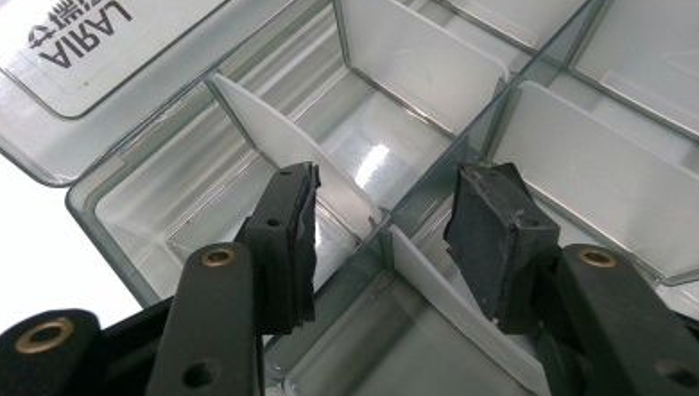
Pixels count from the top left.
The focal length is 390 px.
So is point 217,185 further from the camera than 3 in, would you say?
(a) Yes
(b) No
a

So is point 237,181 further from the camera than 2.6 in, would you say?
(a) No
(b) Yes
b

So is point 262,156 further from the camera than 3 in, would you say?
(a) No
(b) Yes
b

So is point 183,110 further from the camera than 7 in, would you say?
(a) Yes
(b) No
b

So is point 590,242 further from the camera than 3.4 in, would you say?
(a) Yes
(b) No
a

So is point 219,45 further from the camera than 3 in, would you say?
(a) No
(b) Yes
b

